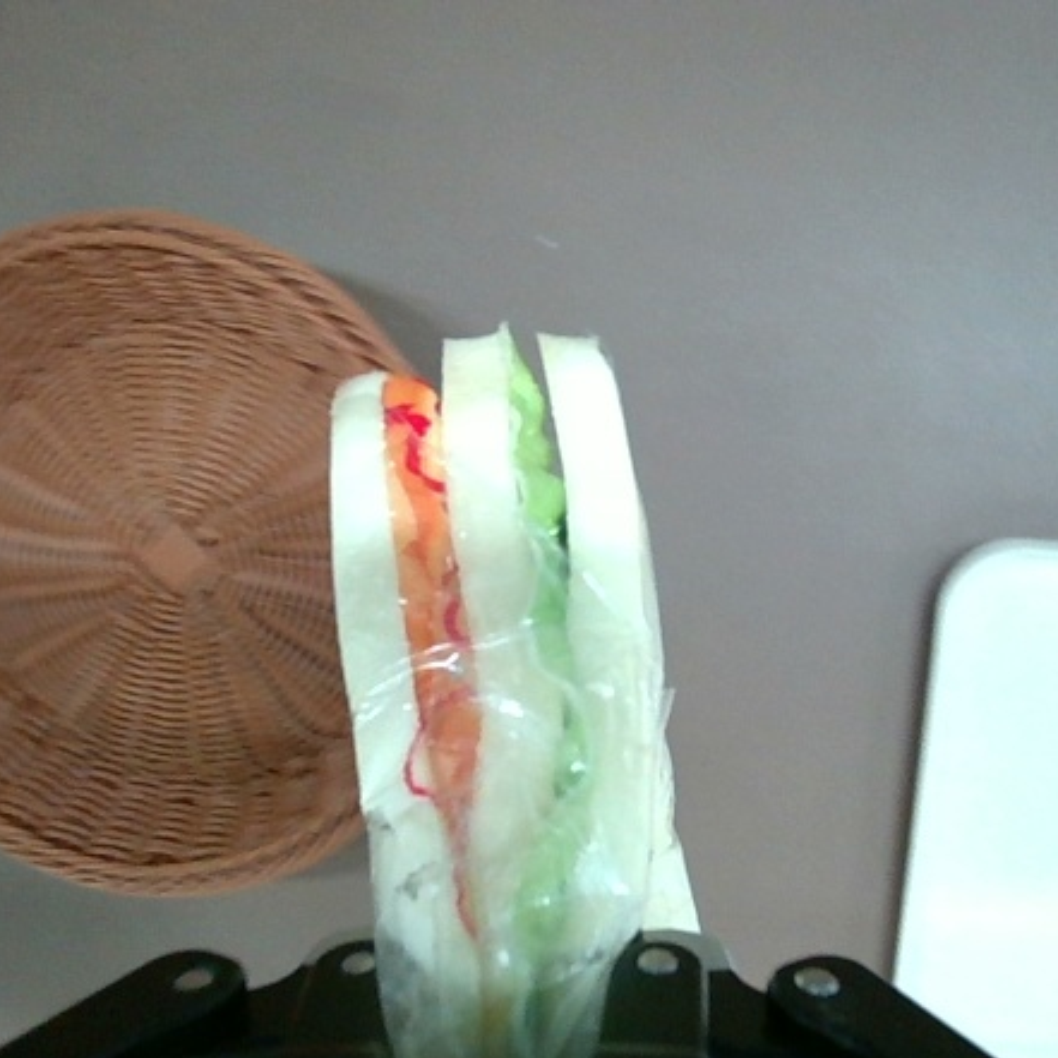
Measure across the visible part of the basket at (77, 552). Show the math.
Physical span ≈ 28.7 cm
Edge pixels: (73, 879), (139, 213)
Span in the image = √((139 - 73)² + (879 - 213)²) = 669 px
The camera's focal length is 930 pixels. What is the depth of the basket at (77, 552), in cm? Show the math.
Depth = focal length · physical span / span in the image = 930 · 28.7 / 669 = 39.9 cm
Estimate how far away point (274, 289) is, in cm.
37.0
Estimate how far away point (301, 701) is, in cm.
43.4
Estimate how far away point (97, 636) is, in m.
0.44
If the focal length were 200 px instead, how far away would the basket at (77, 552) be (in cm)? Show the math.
Depth = focal length · physical span / span in the image = 200 · 28.7 / 669 = 8.6 cm
